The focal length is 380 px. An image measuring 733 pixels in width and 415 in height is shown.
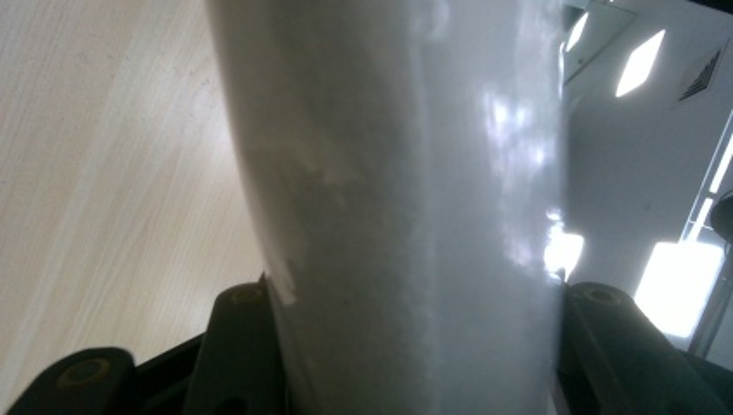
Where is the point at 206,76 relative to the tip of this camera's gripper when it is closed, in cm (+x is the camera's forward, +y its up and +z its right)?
(13.8, 9.7, -11.5)

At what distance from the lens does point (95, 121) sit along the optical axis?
0.605 feet

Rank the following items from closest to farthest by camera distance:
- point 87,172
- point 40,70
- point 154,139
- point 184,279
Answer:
point 40,70 → point 87,172 → point 154,139 → point 184,279

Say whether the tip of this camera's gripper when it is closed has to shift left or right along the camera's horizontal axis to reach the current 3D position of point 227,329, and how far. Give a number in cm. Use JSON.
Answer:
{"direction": "left", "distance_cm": 3.4}

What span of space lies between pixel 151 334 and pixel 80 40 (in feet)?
0.758

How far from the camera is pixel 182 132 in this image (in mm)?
248

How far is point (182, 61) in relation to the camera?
224mm

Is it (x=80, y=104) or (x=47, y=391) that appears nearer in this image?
(x=47, y=391)

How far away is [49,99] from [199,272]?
0.687 feet

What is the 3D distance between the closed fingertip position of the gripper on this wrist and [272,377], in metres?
0.062

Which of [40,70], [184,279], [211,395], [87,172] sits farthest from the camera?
[184,279]

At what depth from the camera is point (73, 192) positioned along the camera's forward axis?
18.8 cm

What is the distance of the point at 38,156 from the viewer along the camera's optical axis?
0.164 m

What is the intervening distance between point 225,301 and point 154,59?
0.612 feet

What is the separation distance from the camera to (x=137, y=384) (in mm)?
63

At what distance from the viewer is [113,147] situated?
200 millimetres

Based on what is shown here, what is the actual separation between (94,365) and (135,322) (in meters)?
0.258

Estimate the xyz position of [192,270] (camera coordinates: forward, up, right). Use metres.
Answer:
(0.329, -0.054, -0.151)

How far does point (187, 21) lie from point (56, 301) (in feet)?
0.567

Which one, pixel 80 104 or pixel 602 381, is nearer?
pixel 602 381

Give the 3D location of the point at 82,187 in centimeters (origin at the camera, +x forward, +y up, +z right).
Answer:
(19.1, 1.1, -14.5)

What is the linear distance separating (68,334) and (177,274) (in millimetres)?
92

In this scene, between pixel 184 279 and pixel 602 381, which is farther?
pixel 184 279

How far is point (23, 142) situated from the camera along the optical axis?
0.157m

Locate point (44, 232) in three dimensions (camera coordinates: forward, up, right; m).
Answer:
(0.181, -0.012, -0.156)

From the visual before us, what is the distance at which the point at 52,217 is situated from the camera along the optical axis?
0.182 metres

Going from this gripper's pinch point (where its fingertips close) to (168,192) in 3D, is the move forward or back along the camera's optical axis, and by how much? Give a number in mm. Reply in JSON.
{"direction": "forward", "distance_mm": 145}
